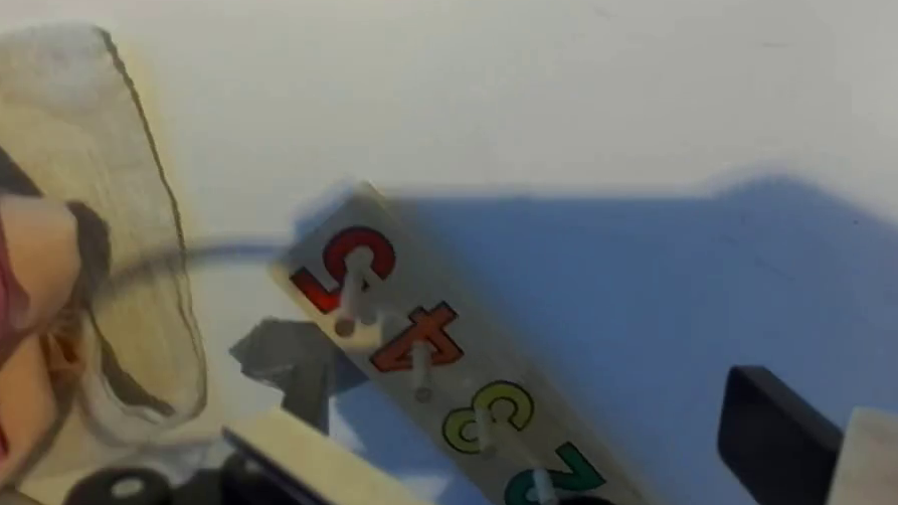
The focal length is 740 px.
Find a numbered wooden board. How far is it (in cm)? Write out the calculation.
Position in the image: (418, 314)
Endpoints: (434, 442), (524, 357)
Apparent size = √((524 - 434)² + (442 - 357)²) = 124 px
Actual size ≈ 5.4 cm
Distance = focal length × actual size / apparent size = 740 × 5.4 / 124 = 32.2 cm
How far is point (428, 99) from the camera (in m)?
0.276
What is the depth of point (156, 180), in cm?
29.0
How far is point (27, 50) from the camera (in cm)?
27.2
